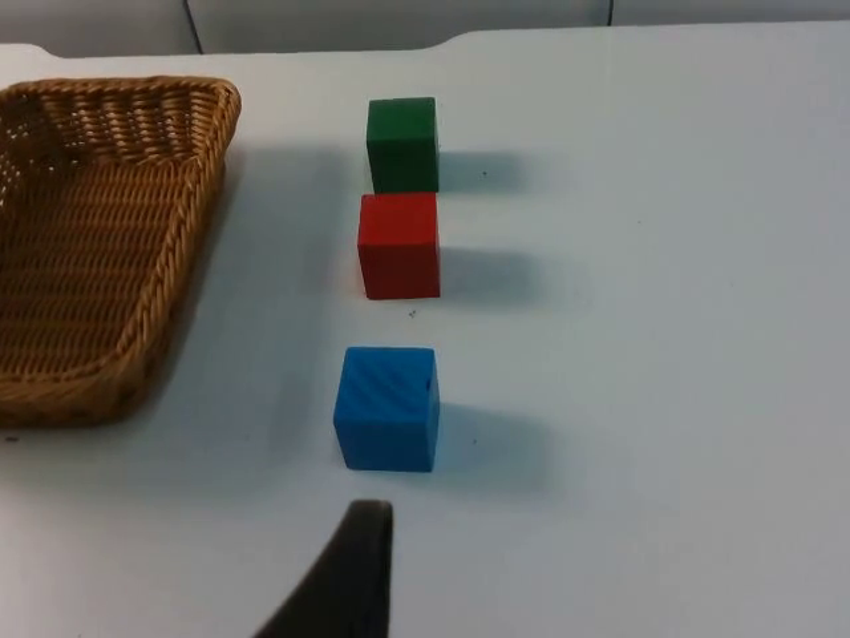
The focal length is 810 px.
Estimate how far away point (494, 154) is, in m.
0.634
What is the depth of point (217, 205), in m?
0.615
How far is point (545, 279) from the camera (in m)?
0.539
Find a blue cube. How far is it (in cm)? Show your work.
Pixel: (388, 399)
Edges: (384, 469), (388, 348)
Size in pixels = sqrt((388 - 384)^2 + (469 - 348)^2) = 121 px
Actual size ≈ 6.7 cm
Distance from the camera = focal length * actual size / size in pixels = 810 * 6.7 / 121 = 44.9 cm
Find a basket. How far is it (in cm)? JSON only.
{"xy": [113, 162], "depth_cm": 64.4}
